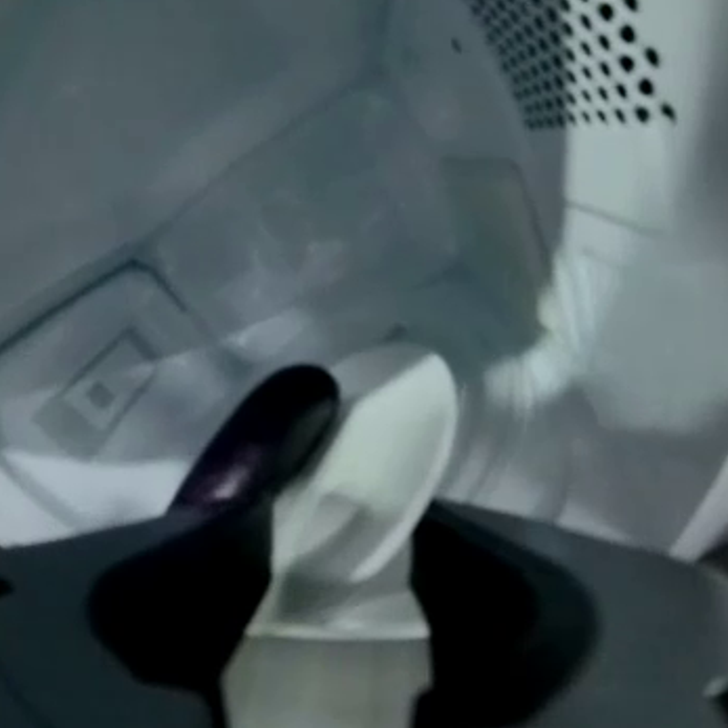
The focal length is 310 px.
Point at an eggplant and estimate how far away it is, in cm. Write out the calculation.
Position in the image: (265, 429)
Edges: (224, 421), (290, 477)
Size in the image = √((290 - 224)² + (477 - 421)²) = 87 px
Physical size ≈ 3.6 cm
Depth = focal length × physical size / size in the image = 310 × 3.6 / 87 = 12.8 cm
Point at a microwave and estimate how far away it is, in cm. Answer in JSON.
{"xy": [179, 93], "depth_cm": 13.5}
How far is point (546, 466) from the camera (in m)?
0.098
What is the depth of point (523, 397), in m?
0.127
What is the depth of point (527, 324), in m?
0.145
